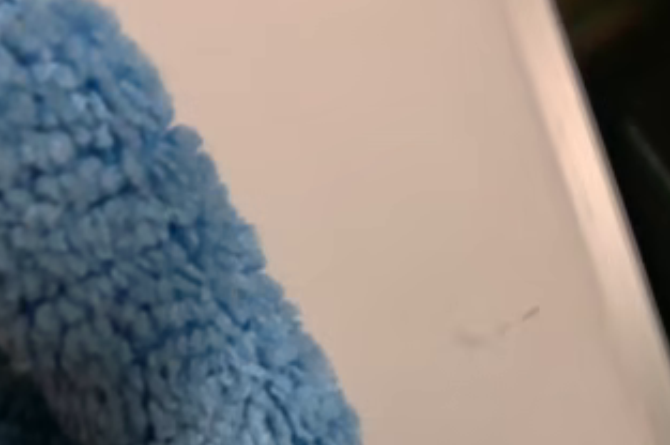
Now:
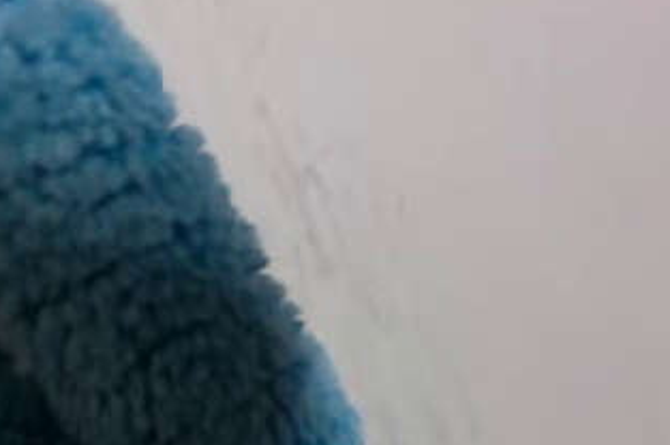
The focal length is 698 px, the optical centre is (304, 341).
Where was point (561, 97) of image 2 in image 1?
[346, 212]
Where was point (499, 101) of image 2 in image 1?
[293, 213]
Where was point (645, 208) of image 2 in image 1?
[419, 311]
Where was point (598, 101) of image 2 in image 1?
[376, 217]
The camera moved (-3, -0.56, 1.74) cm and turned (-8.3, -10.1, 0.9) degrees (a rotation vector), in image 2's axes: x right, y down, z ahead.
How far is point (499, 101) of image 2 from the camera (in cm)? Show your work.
In image 1: (293, 213)
Lens distortion: small
With the camera's turn undone = (293, 213) rotated by (8.3, 10.1, -0.9) degrees = (416, 101)
Parallax in x = 416 - 499 = -83 px
Pixels from centre = 416 - 304 = 112 px
Depth = (focal length * move right - pixels from centre * move ahead) / parallax = (698 * (-3) - 112 * 1.74) / (-83) = (-2094 - 194.88) / (-83) = -2288.88 / (-83) = 27.6 cm
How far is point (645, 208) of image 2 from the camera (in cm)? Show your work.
In image 1: (419, 311)
Lens distortion: small
With the camera's turn undone = (419, 311) rotated by (8.3, 10.1, -0.9) degrees = (553, 201)
Parallax in x = 553 - 645 = -92 px
Pixels from centre = 553 - 304 = 249 px
Depth = (focal length * move right - pixels from centre * move ahead) / parallax = (698 * (-3) - 249 * 1.74) / (-92) = (-2094 - 433.26) / (-92) = -2527.26 / (-92) = 27.5 cm
